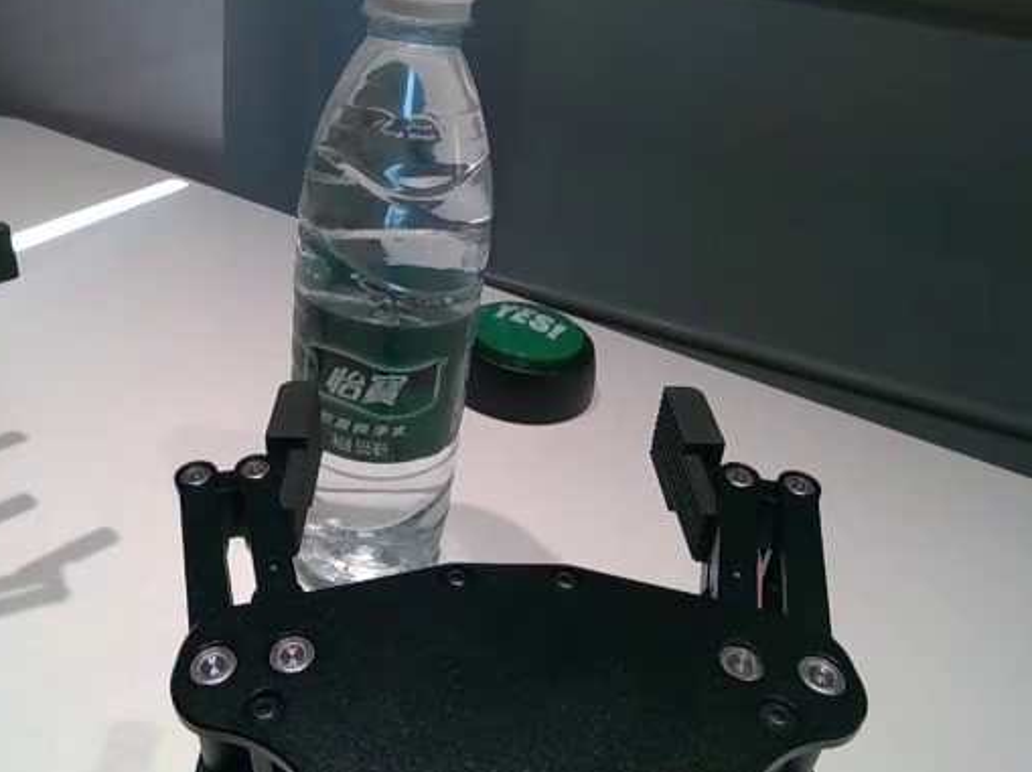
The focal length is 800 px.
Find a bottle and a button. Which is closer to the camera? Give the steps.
Bottle: at (390, 252), depth ≈ 23.5 cm
Button: at (528, 351), depth ≈ 41.3 cm
Comparison: 23.5 < 41.3
Answer: bottle
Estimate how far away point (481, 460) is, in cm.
38.7
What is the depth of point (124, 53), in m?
0.714
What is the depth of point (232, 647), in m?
0.103
